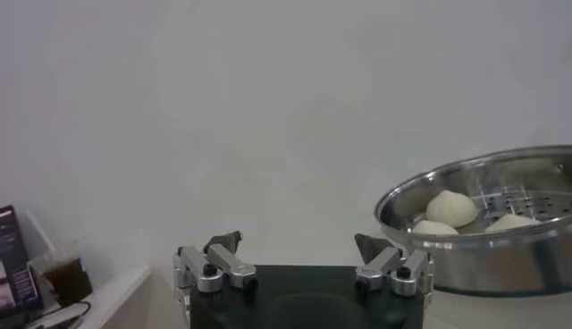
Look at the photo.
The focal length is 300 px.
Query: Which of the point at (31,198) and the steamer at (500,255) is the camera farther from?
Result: point at (31,198)
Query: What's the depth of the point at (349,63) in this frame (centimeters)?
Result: 65.0
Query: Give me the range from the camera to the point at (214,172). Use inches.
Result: 26.9
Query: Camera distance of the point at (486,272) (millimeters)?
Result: 305
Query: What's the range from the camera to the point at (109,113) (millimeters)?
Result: 665
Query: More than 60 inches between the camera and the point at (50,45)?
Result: No
